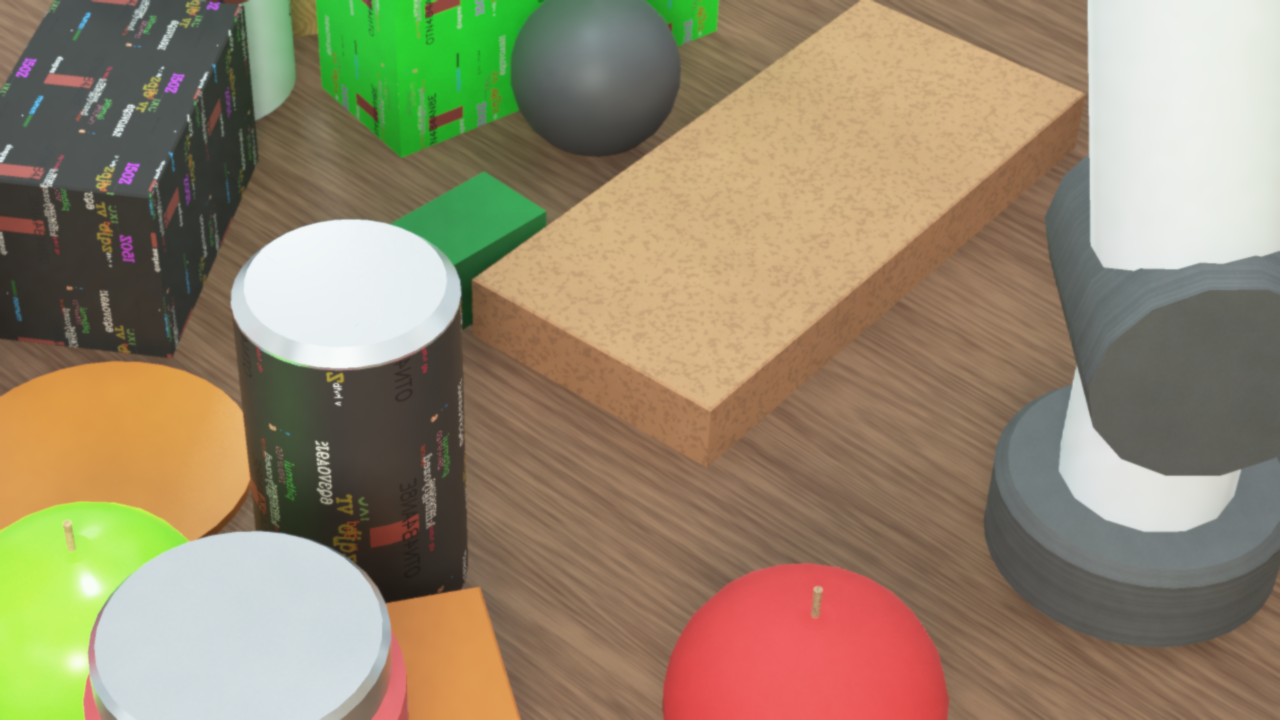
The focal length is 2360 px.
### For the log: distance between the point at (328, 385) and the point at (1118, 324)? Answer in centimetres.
22.4 centimetres

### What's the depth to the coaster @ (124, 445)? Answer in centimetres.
79.4 centimetres

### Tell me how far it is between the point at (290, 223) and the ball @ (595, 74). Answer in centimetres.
12.9 centimetres

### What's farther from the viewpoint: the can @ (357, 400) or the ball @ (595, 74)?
the ball

